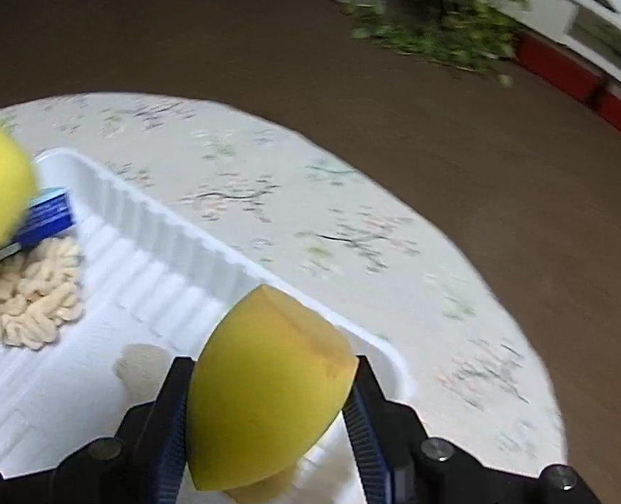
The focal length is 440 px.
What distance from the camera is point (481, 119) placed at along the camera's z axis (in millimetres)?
1194

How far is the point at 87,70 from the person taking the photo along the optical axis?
1126mm

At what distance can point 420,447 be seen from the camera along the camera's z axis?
0.262 feet

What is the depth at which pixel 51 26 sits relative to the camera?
1.28 metres

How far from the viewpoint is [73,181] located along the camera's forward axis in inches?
10.21

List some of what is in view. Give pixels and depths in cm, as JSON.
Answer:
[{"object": "rounded yellow sponge", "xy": [267, 390], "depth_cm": 9.3}]

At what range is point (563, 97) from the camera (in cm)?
138.8

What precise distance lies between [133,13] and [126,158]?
1.44 metres

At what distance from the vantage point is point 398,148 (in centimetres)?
106.2

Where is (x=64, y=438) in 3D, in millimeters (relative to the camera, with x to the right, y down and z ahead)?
(-125, 97, 183)

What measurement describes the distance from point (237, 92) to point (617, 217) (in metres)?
1.17

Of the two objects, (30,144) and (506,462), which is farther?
(30,144)

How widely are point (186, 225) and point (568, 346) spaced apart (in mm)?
884

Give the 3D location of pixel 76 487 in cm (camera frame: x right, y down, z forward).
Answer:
(-4.0, 4.2, 6.0)

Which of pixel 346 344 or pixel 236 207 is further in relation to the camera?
pixel 236 207

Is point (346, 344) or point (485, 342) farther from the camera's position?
point (485, 342)

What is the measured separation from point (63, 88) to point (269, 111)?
0.64 meters

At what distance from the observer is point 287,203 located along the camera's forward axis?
29.2cm
